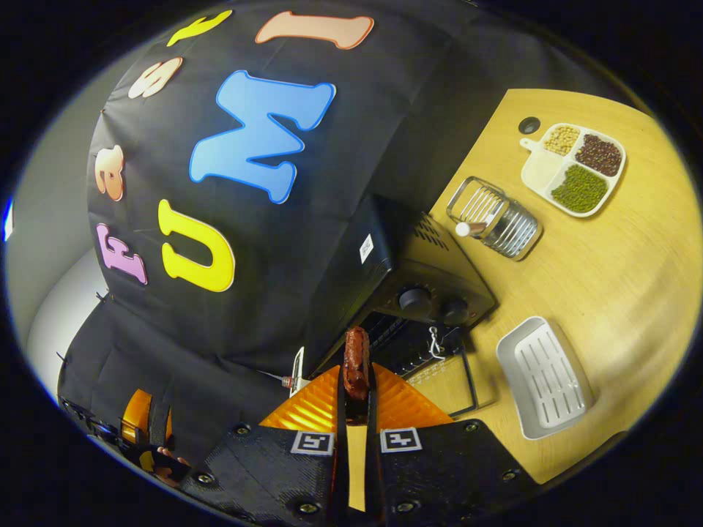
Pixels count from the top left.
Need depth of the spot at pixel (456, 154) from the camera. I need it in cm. About 42.9 cm.
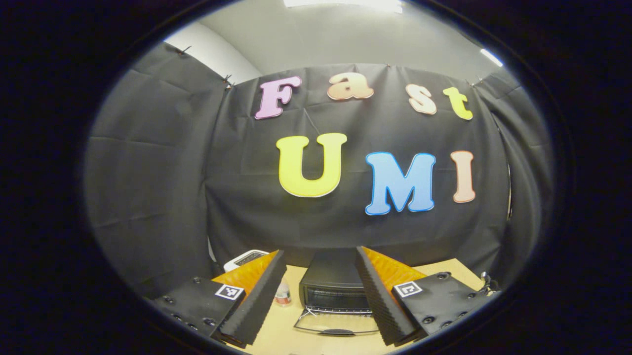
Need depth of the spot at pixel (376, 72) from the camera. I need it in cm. About 67.5 cm.
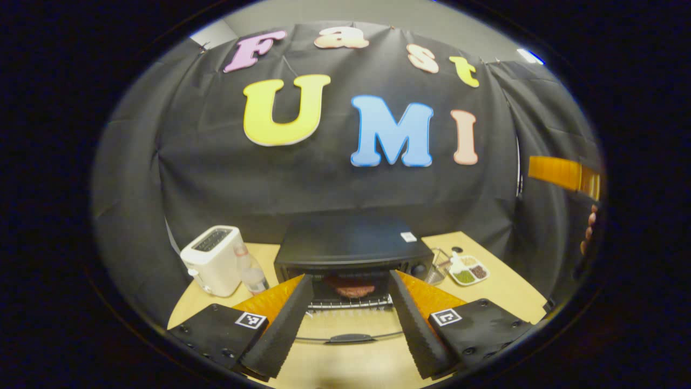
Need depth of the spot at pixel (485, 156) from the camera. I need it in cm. About 67.8 cm.
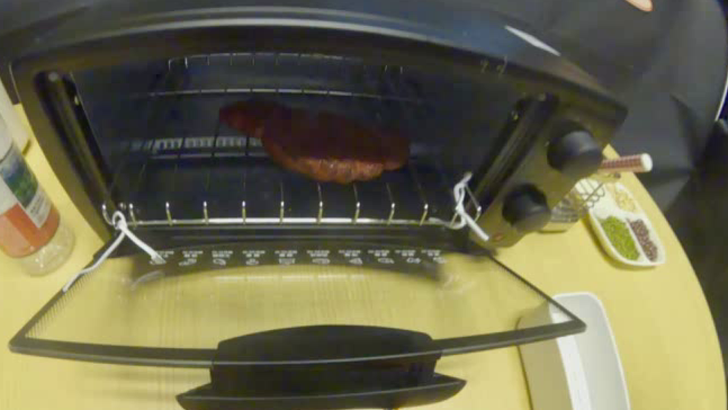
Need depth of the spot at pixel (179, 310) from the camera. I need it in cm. About 20.5 cm.
